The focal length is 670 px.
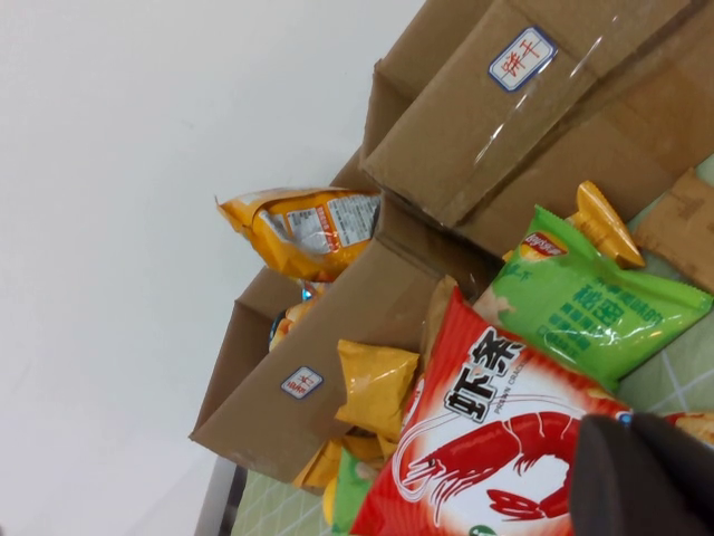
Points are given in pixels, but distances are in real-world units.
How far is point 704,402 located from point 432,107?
244mm

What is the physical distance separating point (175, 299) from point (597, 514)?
2.453ft

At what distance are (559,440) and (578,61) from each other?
23.7cm

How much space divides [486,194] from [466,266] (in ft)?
0.224

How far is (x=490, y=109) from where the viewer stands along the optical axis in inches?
17.70

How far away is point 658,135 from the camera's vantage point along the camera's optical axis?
18.47 inches

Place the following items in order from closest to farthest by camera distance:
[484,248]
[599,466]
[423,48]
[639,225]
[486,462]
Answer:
[599,466], [486,462], [639,225], [484,248], [423,48]

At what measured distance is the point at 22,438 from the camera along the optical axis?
0.956m

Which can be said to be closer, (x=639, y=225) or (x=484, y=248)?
(x=639, y=225)

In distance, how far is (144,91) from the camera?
0.656 m

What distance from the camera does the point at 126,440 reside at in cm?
96.1

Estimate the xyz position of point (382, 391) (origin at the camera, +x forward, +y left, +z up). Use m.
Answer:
(0.528, -0.022, -0.084)

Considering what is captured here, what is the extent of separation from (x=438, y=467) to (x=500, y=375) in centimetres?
6.0

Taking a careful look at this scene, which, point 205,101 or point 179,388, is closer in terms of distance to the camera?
point 205,101

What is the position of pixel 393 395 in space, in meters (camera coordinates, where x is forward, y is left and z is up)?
(0.530, -0.030, -0.088)

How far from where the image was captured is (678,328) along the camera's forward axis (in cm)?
40.9

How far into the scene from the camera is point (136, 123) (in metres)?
0.675

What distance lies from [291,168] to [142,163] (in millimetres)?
154

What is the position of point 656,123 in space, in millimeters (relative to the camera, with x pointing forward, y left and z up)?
(463, -205, 109)

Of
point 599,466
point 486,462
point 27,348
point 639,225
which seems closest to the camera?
point 599,466

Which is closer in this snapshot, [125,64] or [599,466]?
[599,466]

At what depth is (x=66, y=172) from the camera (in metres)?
0.708

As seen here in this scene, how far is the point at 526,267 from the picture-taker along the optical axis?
458 millimetres
